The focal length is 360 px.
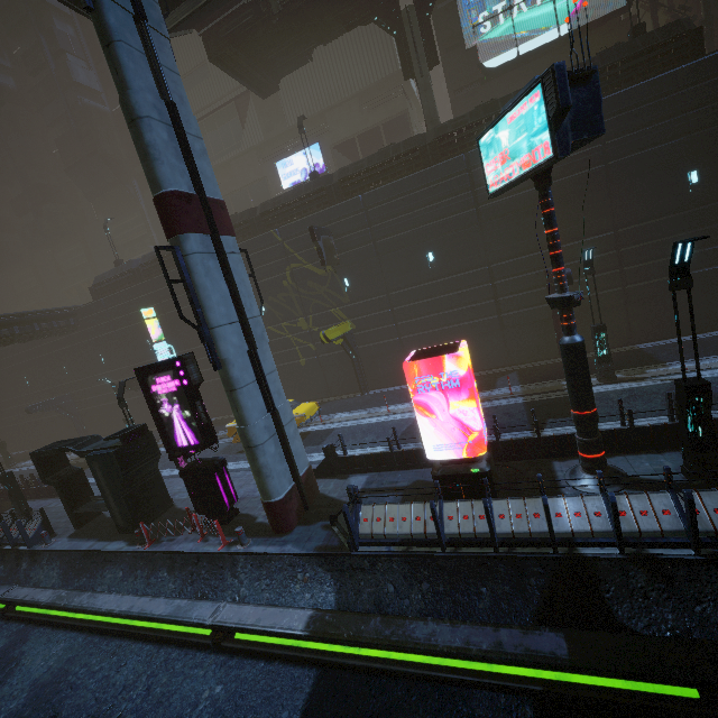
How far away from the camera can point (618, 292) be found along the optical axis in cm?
1825

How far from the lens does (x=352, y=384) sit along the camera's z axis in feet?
81.3

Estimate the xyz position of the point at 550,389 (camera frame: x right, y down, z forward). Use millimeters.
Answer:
(8550, 1379, 16047)

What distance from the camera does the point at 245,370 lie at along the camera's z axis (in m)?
10.5

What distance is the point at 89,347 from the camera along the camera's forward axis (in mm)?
32188

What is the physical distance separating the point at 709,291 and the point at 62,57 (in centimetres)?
6257

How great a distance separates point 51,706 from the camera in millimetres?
8742

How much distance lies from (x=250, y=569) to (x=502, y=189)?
40.8 ft

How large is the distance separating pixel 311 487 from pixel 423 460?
13.1 feet

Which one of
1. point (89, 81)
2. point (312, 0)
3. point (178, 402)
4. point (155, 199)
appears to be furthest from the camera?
point (89, 81)

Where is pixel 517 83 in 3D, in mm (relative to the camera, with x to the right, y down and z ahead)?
(11490, -19935, 25984)

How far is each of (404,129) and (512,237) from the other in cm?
2065

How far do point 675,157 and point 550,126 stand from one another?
15.0 meters

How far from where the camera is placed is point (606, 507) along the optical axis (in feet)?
25.1

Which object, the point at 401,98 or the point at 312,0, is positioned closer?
the point at 312,0

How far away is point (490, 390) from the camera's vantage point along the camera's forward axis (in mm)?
18000

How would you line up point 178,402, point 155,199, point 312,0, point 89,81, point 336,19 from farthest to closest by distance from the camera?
point 89,81 → point 336,19 → point 312,0 → point 178,402 → point 155,199

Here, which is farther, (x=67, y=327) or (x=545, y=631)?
(x=67, y=327)

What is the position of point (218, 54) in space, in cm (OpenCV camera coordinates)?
(-863, -1867, 2200)

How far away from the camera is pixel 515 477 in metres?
10.6

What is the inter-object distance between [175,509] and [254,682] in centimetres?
875

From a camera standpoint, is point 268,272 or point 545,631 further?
point 268,272

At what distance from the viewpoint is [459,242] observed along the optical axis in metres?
20.3
